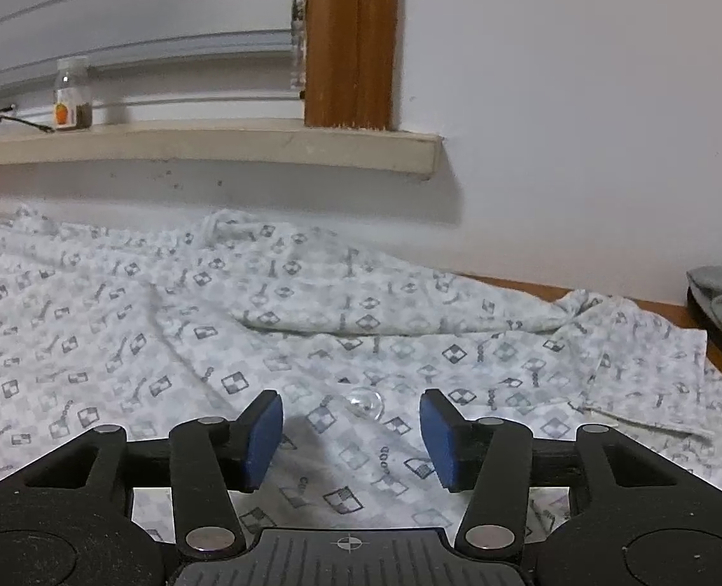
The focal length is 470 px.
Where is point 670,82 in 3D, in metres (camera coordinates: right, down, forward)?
(0.257, -0.174, 0.309)

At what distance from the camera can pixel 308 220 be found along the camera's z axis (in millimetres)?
421

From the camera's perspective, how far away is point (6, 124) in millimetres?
515

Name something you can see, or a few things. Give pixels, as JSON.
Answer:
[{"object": "clear button", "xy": [364, 402]}]

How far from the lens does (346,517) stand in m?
0.141

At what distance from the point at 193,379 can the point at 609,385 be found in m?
0.214

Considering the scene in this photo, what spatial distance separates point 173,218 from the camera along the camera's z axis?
447mm

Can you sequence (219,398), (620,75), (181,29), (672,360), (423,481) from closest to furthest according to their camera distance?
1. (423,481)
2. (219,398)
3. (672,360)
4. (620,75)
5. (181,29)

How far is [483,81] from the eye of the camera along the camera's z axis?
0.343 metres

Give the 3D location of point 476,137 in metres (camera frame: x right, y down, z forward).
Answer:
(0.092, -0.124, 0.363)

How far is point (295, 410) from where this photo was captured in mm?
189

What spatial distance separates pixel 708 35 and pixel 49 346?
0.534m

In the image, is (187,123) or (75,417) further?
(187,123)

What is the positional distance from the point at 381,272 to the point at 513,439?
257mm

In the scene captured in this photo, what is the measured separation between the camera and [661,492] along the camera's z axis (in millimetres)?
62

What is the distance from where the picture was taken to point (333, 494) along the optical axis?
5.99 inches

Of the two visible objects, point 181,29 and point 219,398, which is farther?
point 181,29

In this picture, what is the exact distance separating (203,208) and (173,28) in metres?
0.217
